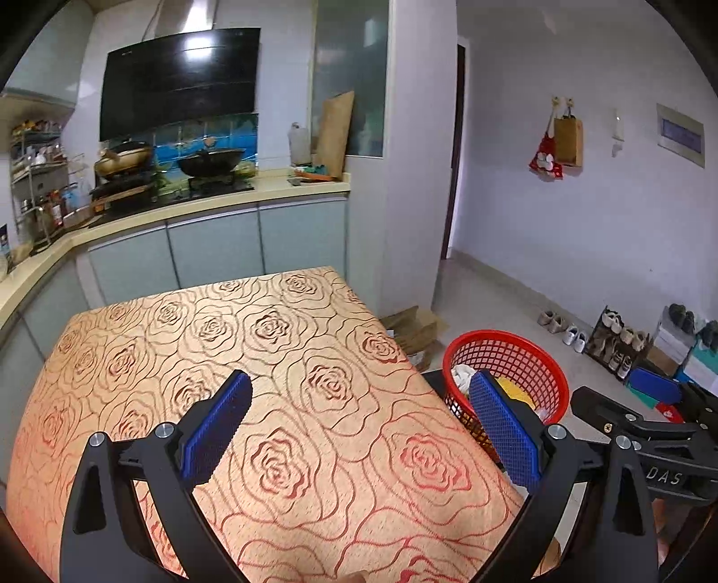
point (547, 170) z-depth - 136.3 cm
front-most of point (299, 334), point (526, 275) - Point (299, 334)
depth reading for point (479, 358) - 44.0 cm
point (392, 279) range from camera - 109.6 cm
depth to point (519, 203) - 173.1 cm
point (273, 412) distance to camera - 27.6 cm
